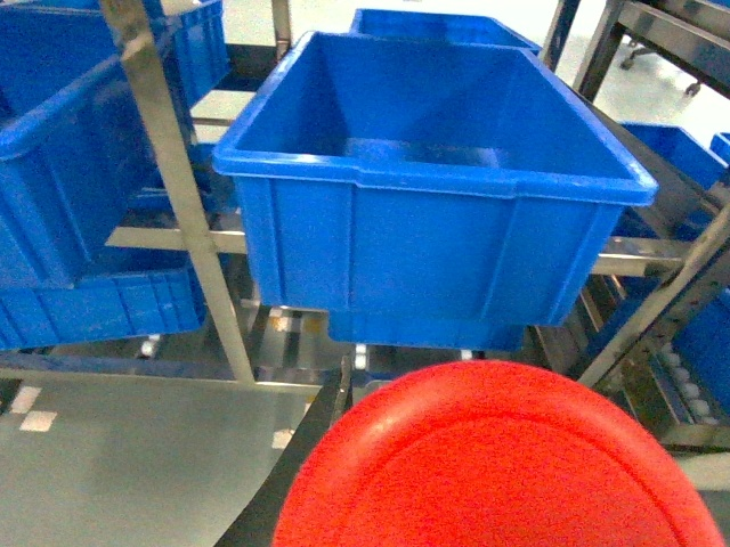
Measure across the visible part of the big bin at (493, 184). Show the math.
Physical span ≈ 34.6 cm
Edge pixels: (214, 163), (653, 196)
Span in pixels = √((653 - 214)² + (196 - 163)²) = 440 px
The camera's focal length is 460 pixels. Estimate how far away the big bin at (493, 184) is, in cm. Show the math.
Distance = focal length × physical span / span in pixels = 460 × 34.6 / 440 = 36.2 cm
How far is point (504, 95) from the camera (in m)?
0.762
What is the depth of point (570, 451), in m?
0.072
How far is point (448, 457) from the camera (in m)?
0.085
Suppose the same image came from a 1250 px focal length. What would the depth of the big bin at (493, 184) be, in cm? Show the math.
Distance = focal length × physical span / span in pixels = 1250 × 34.6 / 440 = 98.3 cm
